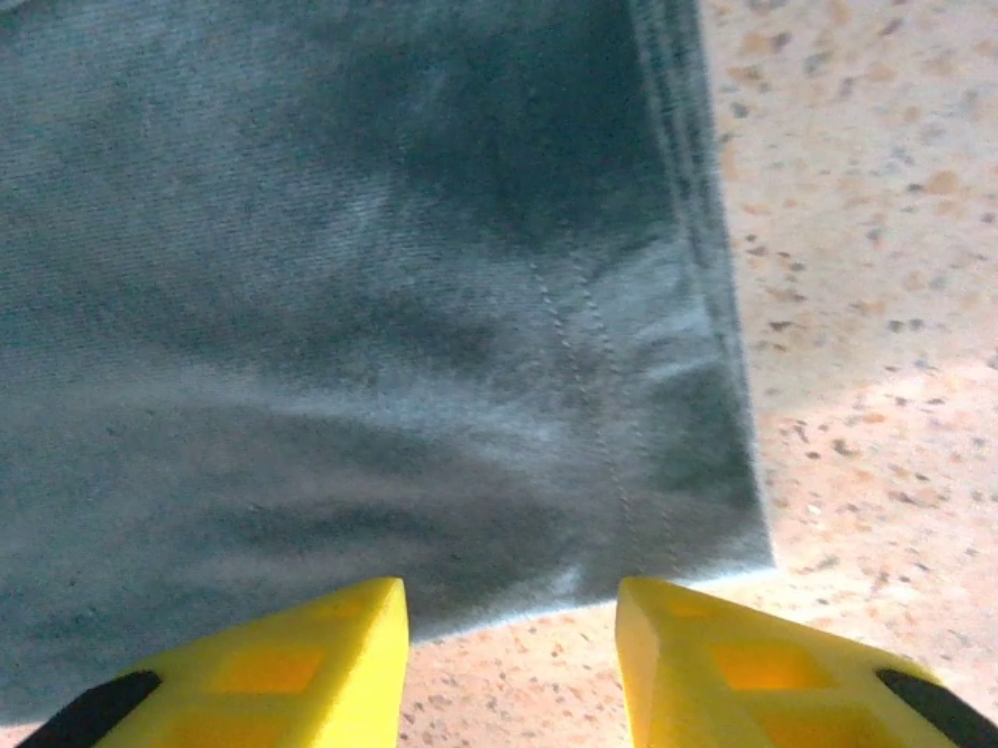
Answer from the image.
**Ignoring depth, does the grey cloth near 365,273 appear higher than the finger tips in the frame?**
yes

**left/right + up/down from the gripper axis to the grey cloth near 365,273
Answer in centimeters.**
2.3 centimeters to the left, 4.5 centimeters up

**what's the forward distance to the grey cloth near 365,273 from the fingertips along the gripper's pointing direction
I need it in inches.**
1.0 inches

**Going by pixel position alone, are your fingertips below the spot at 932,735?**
no

